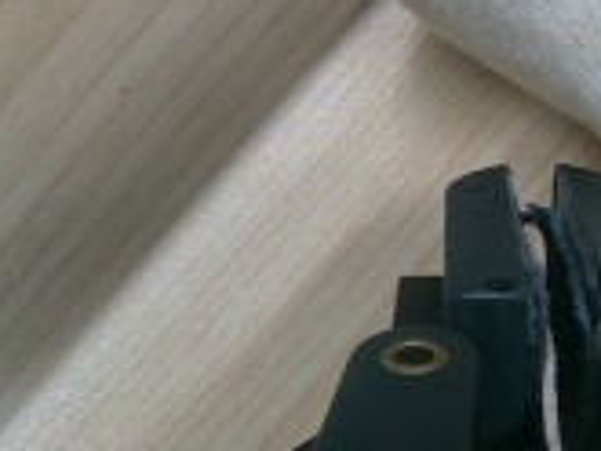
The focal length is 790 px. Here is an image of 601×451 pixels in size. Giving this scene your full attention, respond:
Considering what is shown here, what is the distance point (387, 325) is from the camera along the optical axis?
110 mm

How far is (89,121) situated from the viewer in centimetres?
11.9

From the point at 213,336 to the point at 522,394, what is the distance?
0.050 meters

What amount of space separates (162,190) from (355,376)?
2.14 inches

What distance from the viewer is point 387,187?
0.375ft

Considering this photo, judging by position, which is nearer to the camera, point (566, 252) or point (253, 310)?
point (566, 252)

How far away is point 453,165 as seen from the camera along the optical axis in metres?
0.114

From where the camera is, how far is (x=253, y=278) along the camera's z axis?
11.3cm

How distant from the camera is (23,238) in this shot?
0.384ft

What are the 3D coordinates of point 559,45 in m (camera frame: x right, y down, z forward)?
(0.031, -0.022, 0.090)

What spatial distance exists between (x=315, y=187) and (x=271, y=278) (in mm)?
14

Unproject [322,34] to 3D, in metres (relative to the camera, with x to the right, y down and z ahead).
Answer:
(0.004, -0.028, 0.120)

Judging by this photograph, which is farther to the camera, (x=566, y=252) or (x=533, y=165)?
(x=533, y=165)

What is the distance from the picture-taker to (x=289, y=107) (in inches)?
4.63

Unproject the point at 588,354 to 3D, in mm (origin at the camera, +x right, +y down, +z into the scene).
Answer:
(28, 13, 74)

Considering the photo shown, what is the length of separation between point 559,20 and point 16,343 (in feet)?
0.268

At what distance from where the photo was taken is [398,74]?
0.117m

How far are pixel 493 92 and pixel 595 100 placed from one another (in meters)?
0.026

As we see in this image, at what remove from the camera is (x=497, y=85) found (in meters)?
0.116
